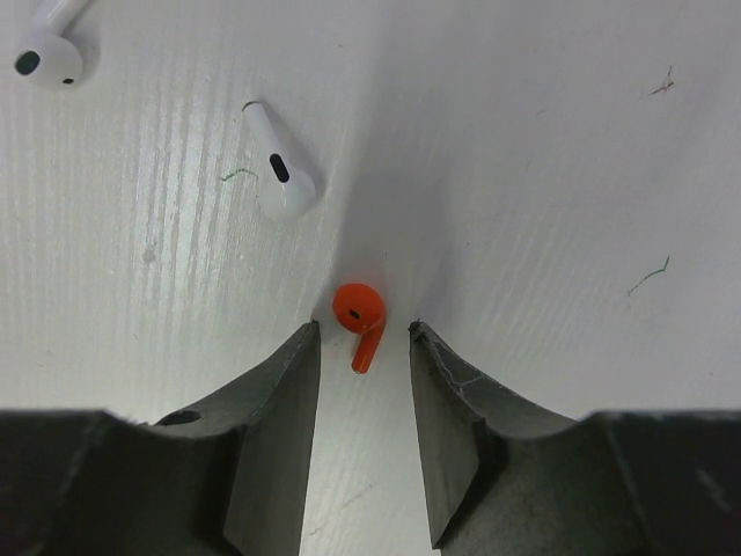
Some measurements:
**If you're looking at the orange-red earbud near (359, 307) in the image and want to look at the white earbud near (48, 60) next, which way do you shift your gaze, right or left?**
left

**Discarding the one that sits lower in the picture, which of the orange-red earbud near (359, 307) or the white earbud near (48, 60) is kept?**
the white earbud

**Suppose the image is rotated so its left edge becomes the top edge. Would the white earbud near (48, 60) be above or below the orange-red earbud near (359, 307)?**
above

